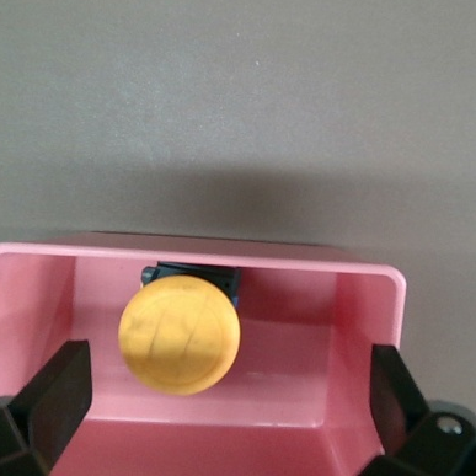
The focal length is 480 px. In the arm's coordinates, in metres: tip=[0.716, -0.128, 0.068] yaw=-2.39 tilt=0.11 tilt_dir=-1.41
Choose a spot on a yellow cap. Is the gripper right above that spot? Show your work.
Yellow cap: at (180, 331)
Going straight down, the gripper lands at: (235, 355)
Offset right in the image ≈ -0.017 m
Offset up in the image ≈ 0.013 m
Image right, in the arm's axes = (cos(yaw), sin(yaw)) = (cos(-2.39), sin(-2.39)) = (-0.731, -0.683)
Image up, in the arm's axes = (-sin(yaw), cos(yaw)) = (0.683, -0.731)
Move = offset right * image right + offset up * image up = -0.017 * (-0.731, -0.683) + 0.013 * (0.683, -0.731) = (0.021, 0.002) m
Goal = tip + move = (0.716, -0.128) + (0.021, 0.002) = (0.737, -0.126) m
Length of the move = sqrt(0.021^2 + 0.002^2) = 0.021 m
Lined up (within 0.02 m)? 0.021 >= 0.02, so no
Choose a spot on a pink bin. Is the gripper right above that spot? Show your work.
Pink bin: at (289, 408)
Going straight down, the gripper lands at: (235, 355)
Offset right in the image ≈ 0.027 m
Offset up in the image ≈ -0.057 m
Image right, in the arm's axes = (cos(yaw), sin(yaw)) = (cos(-2.39), sin(-2.39)) = (-0.731, -0.683)
Image up, in the arm's axes = (-sin(yaw), cos(yaw)) = (0.683, -0.731)
Move = offset right * image right + offset up * image up = 0.027 * (-0.731, -0.683) + (-0.057) * (0.683, -0.731) = (-0.059, 0.023) m
Goal = tip + move = (0.716, -0.128) + (-0.059, 0.023) = (0.657, -0.105) m
Length of the move = sqrt((-0.059)^2 + 0.023^2) = 0.063 m
Lined up (within 0.02 m)? 0.063 >= 0.02, so no
